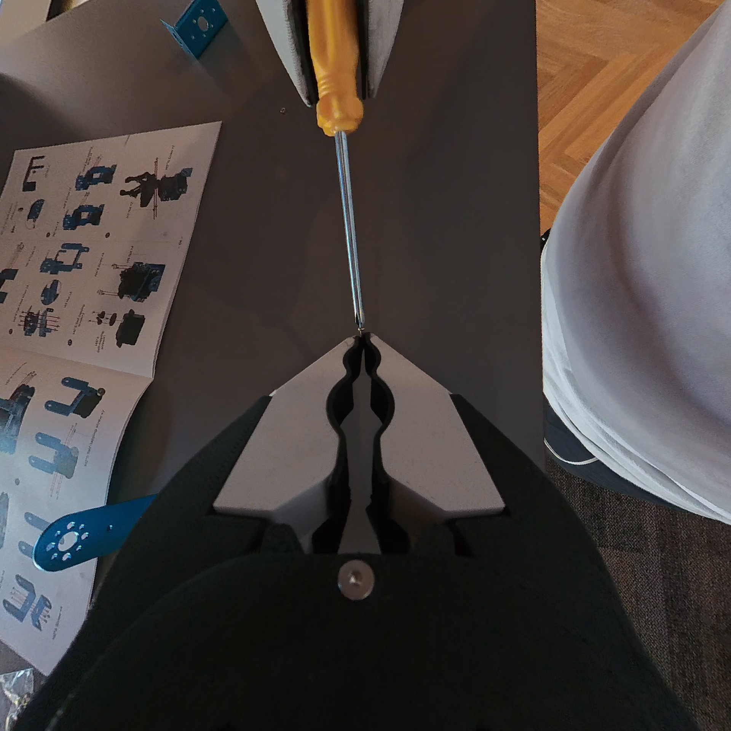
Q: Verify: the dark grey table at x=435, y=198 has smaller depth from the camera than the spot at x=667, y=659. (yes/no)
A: yes
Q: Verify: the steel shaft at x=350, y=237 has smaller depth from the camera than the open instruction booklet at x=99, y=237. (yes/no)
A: yes
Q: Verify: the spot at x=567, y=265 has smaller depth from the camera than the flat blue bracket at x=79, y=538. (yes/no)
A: no
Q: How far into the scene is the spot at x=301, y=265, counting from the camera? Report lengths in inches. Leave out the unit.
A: 7.8
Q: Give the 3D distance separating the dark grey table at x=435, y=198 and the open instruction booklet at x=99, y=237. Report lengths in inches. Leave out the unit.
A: 11.3
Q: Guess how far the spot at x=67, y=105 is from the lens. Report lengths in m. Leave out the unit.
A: 0.321
